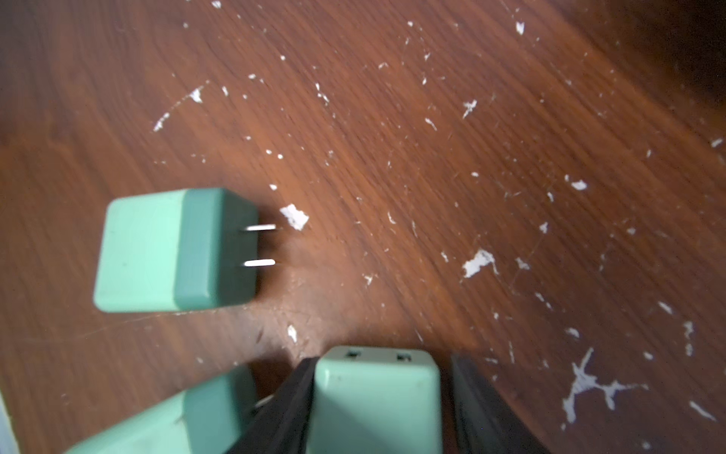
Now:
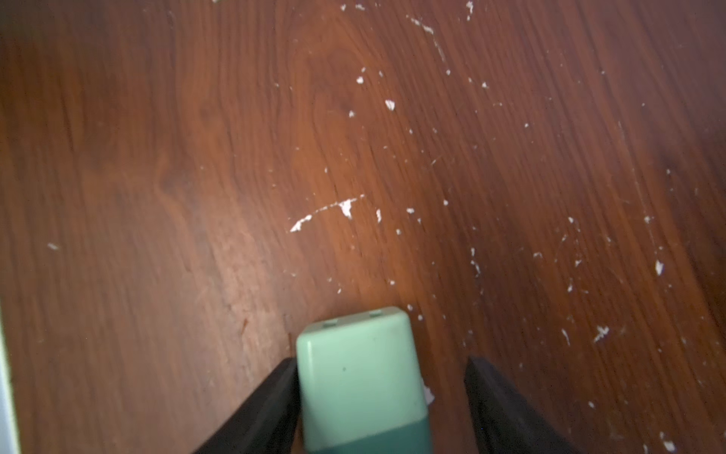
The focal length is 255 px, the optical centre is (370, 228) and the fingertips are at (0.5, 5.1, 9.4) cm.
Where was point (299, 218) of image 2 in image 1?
[159, 118]
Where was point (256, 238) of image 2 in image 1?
[128, 146]
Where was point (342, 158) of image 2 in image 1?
[184, 61]
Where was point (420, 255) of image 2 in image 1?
[269, 107]
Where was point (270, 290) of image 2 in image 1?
[147, 180]
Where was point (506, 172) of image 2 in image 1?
[333, 10]
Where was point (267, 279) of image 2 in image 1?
[142, 173]
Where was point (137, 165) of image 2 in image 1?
[31, 130]
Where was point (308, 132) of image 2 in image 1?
[153, 53]
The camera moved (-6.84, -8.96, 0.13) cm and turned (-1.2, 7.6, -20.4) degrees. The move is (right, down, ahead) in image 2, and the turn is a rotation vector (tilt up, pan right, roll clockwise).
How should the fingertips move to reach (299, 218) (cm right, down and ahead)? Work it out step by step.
Match in image 1: (159, 118)
Lens distortion: small
With the camera's turn undone = (159, 118) rotated by (1.2, -7.6, 20.4) degrees = (155, 16)
Disparity in y = 16 - 218 = -202 px
Pixels from centre = 16 - 228 = -212 px
Depth = (focal length × move down - pixels from centre × move ahead) / disparity = (255 × (-8.96) - (-212) × 0.13) / (-202) = (-2284.8 - (-27.56)) / (-202) = -2257.24 / (-202) = 11.2 cm
Right of the camera = (x - centre x) × depth / focal length = (299 - 370) × 11.2 / 255 = -3.1 cm
Down from the camera = (y - centre y) × depth / focal length = (218 - 228) × 11.2 / 255 = -0.4 cm
Offset = (right, down, depth) - fingertips = (-3.1, -0.4, 11.2) - (0.5, 5.1, 9.4) = (-3.6, -5.5, 1.8) cm
Between the fingers? no
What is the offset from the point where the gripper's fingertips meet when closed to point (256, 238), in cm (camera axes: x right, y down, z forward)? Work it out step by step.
Match in image 1: (128, 146)
Lens distortion: small
With the camera's turn undone = (128, 146) rotated by (1.2, -7.6, 20.4) degrees = (106, 30)
Disparity in y = 30 - 238 = -208 px
Pixels from centre = 30 - 228 = -198 px
Depth = (focal length × move down - pixels from centre × move ahead) / disparity = (255 × (-8.96) - (-198) × 0.13) / (-208) = (-2284.8 - (-25.74)) / (-208) = -2259.06 / (-208) = 10.9 cm
Right of the camera = (x - centre x) × depth / focal length = (256 - 370) × 10.9 / 255 = -4.9 cm
Down from the camera = (y - centre y) × depth / focal length = (238 - 228) × 10.9 / 255 = 0.4 cm
Offset = (right, down, depth) - fingertips = (-4.9, 0.4, 10.9) - (0.5, 5.1, 9.4) = (-5.4, -4.7, 1.5) cm
Between the fingers? no
